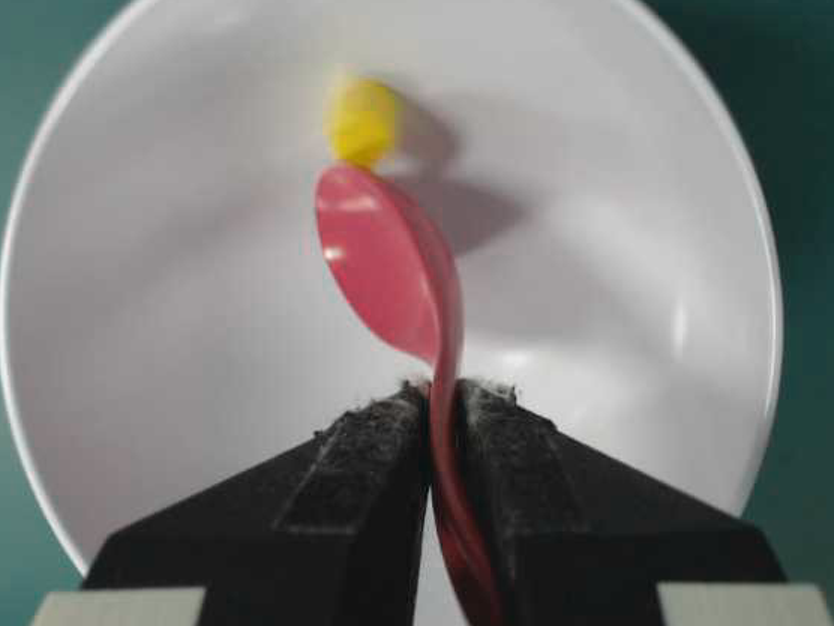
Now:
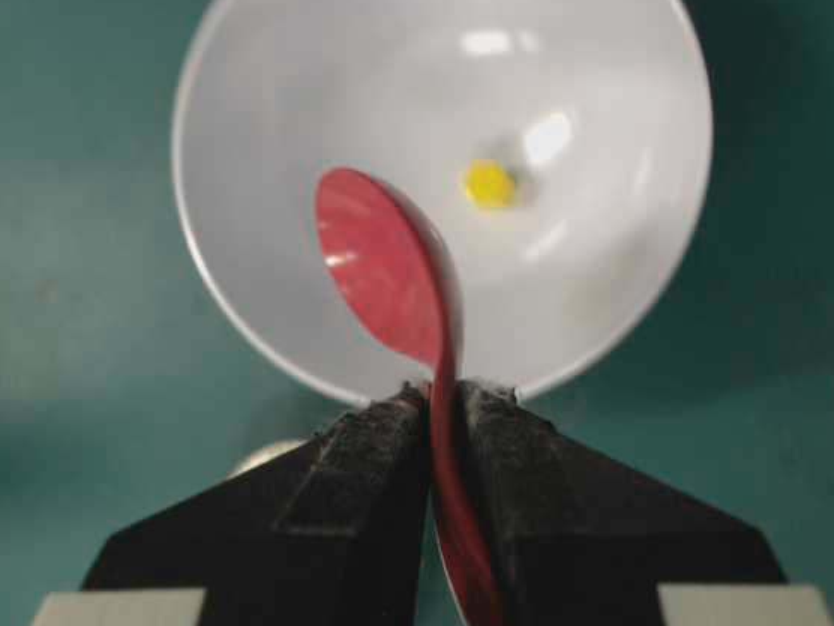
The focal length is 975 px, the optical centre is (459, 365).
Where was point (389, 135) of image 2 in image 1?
[318, 278]
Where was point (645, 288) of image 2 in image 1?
hidden
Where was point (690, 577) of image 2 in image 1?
on the gripper
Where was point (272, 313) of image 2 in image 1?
hidden
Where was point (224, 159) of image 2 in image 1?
[81, 346]
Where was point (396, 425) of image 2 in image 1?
on the gripper
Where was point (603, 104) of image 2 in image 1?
[609, 235]
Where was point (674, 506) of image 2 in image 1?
on the gripper
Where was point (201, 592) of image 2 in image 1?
on the gripper
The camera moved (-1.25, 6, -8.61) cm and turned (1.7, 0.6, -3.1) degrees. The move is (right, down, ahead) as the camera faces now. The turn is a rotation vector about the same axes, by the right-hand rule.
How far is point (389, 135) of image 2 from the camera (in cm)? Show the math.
In image 1: (318, 278)
Lens distortion: small
Corrected for the turn = (318, 278) rotated by (-1.7, -0.6, 3.1) degrees = (312, 299)
Disparity in y = 299 - 135 = 164 px
Pixels from centre = 299 - 365 = -66 px
Depth = (focal length * move down - pixels from centre * move ahead) / disparity = (975 * 6 - (-66) * (-8.61)) / 164 = (5850 - 568.26) / 164 = 5281.74 / 164 = 32.2 cm
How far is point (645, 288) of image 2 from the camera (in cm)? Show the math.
In image 1: hidden, so can't triangulate
Depth by eye ≈ 26.4 cm
